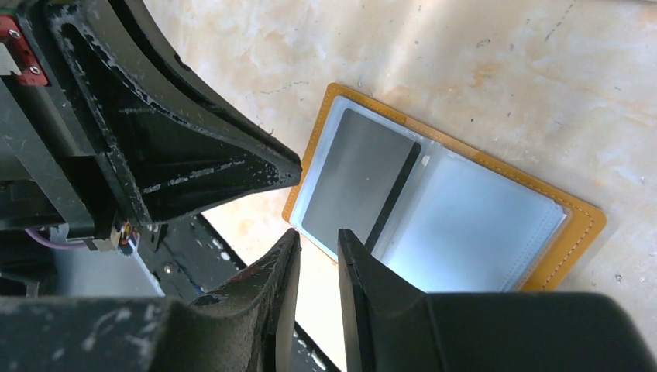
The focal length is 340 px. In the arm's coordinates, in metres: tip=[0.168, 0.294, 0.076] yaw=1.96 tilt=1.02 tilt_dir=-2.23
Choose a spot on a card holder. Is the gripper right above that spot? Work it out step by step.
Card holder: at (475, 229)
Where the gripper would land: (381, 221)
Offset right in the picture ≈ 0.051 m
Offset up in the picture ≈ 0.001 m
Picture right, in the arm's axes = (cos(yaw), sin(yaw)) = (cos(1.96), sin(1.96)) = (-0.379, 0.925)
Picture up, in the arm's axes = (-sin(yaw), cos(yaw)) = (-0.925, -0.379)
Move = offset right × picture right + offset up × picture up = 0.051 × (-0.379, 0.925) + 0.001 × (-0.925, -0.379) = (-0.020, 0.047) m
Goal = tip + move = (0.168, 0.294) + (-0.020, 0.047) = (0.148, 0.341) m
Distance to move = √((-0.020)² + 0.047²) = 0.051 m
Lined up (within 0.02 m)? 0.051 ≥ 0.02, so no
